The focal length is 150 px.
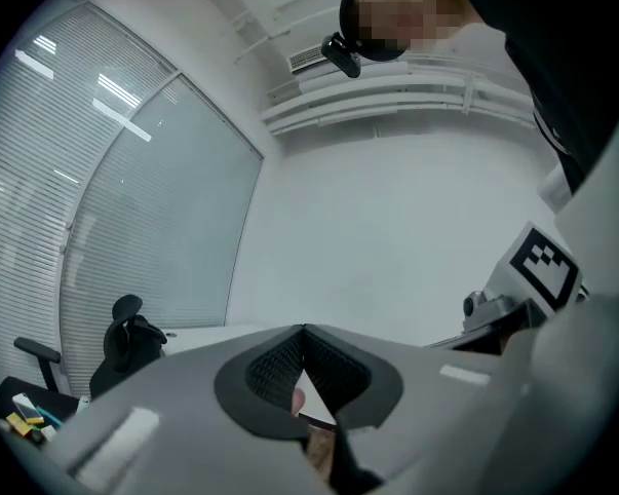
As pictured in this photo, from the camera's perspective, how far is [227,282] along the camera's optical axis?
1140 millimetres

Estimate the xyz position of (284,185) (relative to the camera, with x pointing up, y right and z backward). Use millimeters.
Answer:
(677, -265, -1607)

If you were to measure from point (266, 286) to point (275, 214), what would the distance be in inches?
28.26

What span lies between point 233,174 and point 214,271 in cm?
80.8

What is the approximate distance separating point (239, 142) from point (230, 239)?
0.88 meters

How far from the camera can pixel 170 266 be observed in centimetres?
73.9

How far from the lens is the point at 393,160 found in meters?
1.20

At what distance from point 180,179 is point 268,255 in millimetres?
939

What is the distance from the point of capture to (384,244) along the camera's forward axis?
41.54 inches

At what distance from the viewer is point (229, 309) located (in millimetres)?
1136

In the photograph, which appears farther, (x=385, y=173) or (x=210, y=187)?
(x=385, y=173)

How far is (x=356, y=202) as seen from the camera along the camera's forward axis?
4.031ft

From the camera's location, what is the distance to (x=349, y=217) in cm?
121.9

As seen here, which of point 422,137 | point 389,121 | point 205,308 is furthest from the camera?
point 389,121

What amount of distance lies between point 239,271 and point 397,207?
4.539 feet

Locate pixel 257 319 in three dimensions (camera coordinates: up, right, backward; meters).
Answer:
(-0.658, -0.475, -1.282)

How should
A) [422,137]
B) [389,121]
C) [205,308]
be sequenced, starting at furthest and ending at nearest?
[389,121]
[422,137]
[205,308]

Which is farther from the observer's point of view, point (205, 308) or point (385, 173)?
point (385, 173)

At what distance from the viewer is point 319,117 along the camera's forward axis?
130.5 cm

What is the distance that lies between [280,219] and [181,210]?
0.87 meters

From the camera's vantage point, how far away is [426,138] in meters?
1.12

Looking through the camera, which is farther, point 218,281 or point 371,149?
point 371,149

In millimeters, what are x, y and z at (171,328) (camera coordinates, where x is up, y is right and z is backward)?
(-500, -859, -700)
